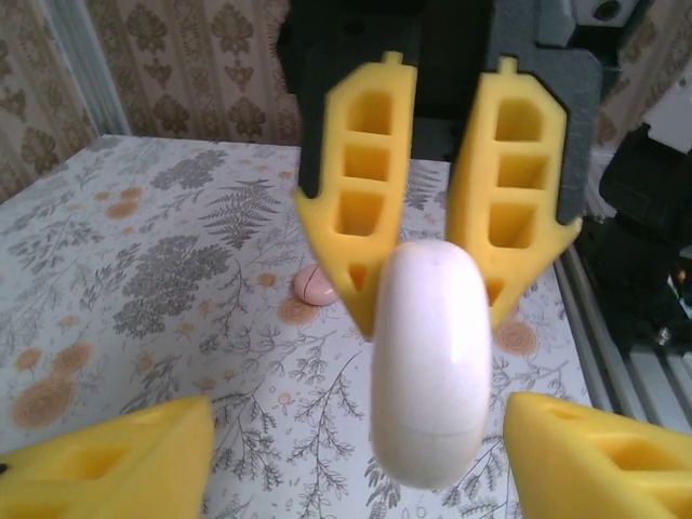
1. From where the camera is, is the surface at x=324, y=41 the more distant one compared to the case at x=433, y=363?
yes
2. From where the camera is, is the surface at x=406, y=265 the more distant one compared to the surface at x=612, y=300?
no
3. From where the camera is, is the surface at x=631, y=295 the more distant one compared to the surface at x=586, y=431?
yes
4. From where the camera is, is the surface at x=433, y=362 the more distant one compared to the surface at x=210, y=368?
no
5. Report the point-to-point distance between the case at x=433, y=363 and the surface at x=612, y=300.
412 mm
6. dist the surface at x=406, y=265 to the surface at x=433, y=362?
21 mm
